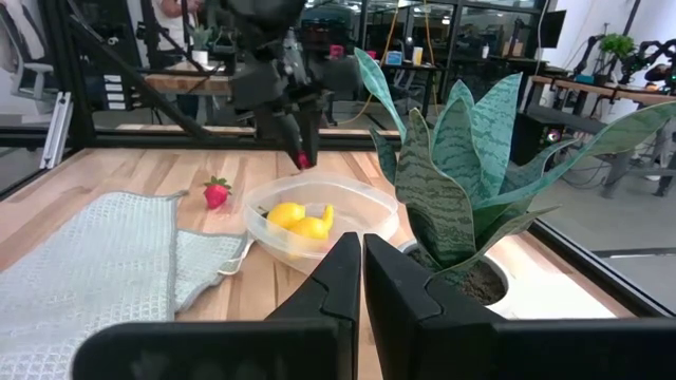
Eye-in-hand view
How wide is the strawberry located at (217, 191), for grasping purposes? (in inches)

1.4

How far is the strawberry located at (217, 191) from me, looking through this camera? (in inches)

19.1

Depth of the grey cloth located at (95, 281) from the viewer? (in inches)

12.8

